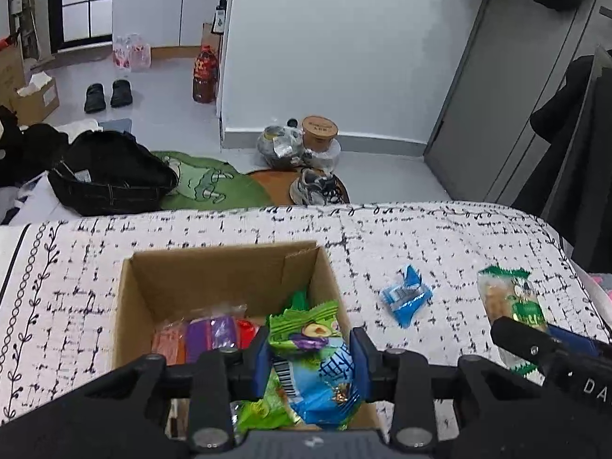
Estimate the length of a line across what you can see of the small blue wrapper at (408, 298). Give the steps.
Real size ~ 3.7 cm
Edges: (393, 284), (419, 308)
Size in the image = sqrt((419 - 393)**2 + (308 - 284)**2) = 35 px
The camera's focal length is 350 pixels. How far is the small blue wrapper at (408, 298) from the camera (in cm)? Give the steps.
Distance = focal length * real size / size in the image = 350 * 3.7 / 35 = 37.0 cm
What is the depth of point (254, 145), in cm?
133.5
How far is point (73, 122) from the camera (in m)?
1.294
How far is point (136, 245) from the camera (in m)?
0.349
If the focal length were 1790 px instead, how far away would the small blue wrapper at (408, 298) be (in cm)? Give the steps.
Distance = focal length * real size / size in the image = 1790 * 3.7 / 35 = 189.2 cm
